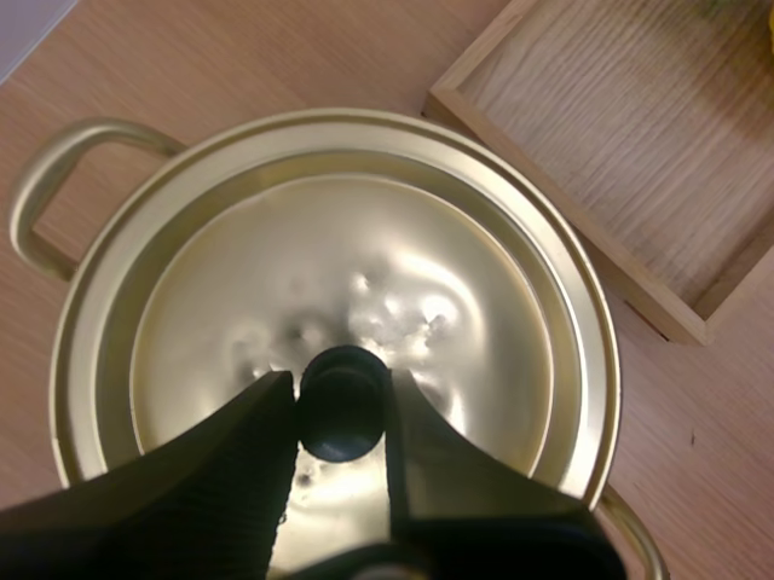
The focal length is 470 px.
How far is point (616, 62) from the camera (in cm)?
21.2
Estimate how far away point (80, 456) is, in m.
0.135
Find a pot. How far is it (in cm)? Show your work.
Position in the image: (299, 235)
Opposite edges: (40, 270), (619, 361)
Apparent size = √((619 − 40)² + (361 − 270)²) = 586 px
Real size ≈ 17.4 cm
Distance from the camera = focal length × real size ÷ apparent size = 470 × 17.4 ÷ 586 = 14.0 cm
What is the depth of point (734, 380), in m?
0.224
